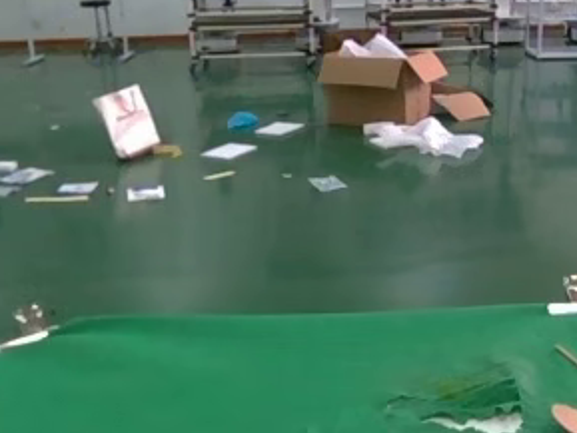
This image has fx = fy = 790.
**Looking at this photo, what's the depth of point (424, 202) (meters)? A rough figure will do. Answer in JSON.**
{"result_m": 3.27}

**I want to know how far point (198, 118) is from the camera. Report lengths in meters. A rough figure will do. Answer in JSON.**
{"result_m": 4.99}

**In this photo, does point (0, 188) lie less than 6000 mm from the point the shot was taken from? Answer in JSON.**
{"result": true}

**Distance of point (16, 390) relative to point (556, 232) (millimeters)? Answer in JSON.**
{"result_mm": 2507}

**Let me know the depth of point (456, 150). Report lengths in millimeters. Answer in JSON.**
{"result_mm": 3963}

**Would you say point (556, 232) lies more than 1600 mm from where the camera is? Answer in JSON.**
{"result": true}

